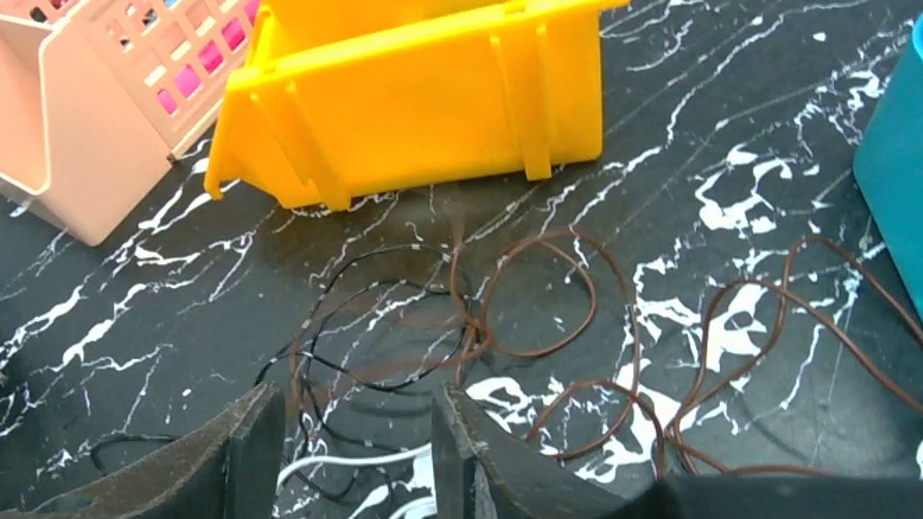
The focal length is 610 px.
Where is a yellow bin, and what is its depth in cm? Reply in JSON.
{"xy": [421, 95], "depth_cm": 22.2}
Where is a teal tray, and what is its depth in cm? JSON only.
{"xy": [922, 164], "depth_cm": 17.3}
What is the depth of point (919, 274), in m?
0.18
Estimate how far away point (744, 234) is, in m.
0.21
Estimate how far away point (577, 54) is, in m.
0.20
